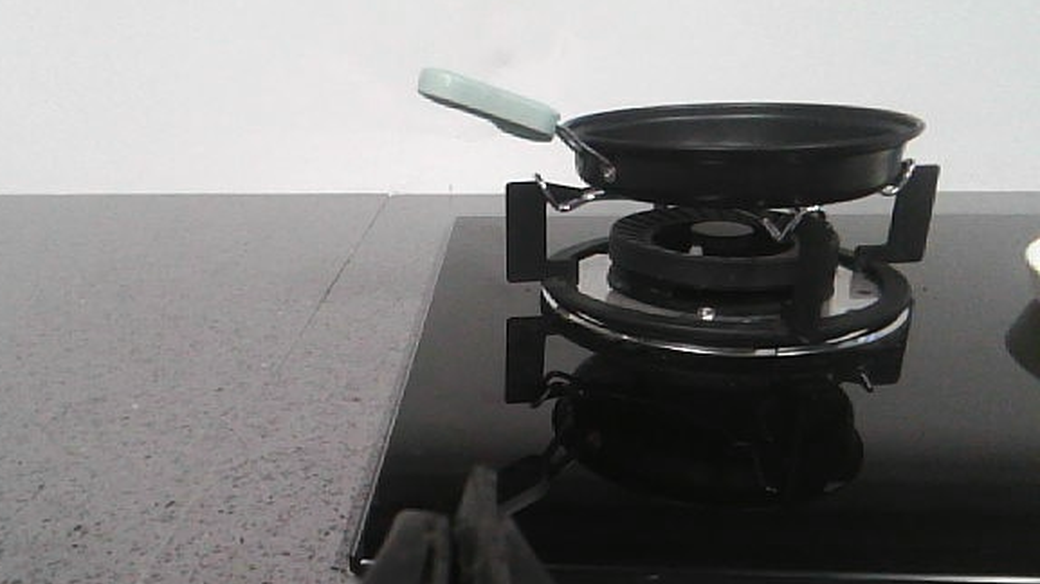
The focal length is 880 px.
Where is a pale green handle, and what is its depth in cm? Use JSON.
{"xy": [485, 103], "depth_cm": 37.2}
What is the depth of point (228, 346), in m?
0.422
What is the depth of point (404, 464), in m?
0.308
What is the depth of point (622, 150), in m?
0.382
